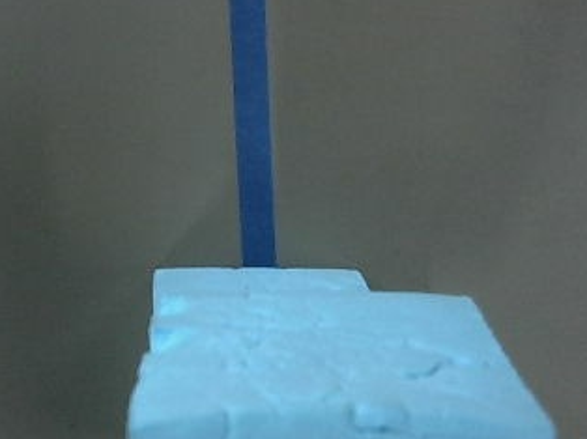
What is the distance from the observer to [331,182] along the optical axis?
25.5 cm

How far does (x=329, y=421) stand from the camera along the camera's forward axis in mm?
126

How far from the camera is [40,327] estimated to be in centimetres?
25.6

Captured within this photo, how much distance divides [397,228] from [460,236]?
2.0 centimetres

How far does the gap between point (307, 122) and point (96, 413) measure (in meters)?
0.110

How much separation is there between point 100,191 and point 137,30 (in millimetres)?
47

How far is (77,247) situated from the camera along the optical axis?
251 millimetres

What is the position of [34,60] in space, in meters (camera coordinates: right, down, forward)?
(-0.072, -0.044, 0.237)

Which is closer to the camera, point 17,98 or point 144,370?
point 144,370

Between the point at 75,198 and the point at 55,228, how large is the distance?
0.011 meters

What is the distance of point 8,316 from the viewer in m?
0.254

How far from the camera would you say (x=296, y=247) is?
0.259 m

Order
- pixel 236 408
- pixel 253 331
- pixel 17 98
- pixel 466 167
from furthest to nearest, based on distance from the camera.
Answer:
1. pixel 466 167
2. pixel 17 98
3. pixel 253 331
4. pixel 236 408

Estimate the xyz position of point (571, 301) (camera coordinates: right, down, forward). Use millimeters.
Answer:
(86, 26, 274)

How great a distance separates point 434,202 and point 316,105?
0.152ft

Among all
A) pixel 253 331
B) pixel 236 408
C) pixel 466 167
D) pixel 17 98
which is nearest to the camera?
pixel 236 408

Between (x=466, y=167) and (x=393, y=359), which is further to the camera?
(x=466, y=167)

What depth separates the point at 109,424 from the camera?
26.6 cm

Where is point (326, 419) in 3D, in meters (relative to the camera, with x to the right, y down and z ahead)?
(0.005, 0.029, 0.126)

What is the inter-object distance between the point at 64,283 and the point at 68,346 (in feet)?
0.066

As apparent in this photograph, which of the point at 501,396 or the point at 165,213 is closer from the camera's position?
the point at 501,396

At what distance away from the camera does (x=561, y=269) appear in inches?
10.65

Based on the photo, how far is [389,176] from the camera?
257 mm
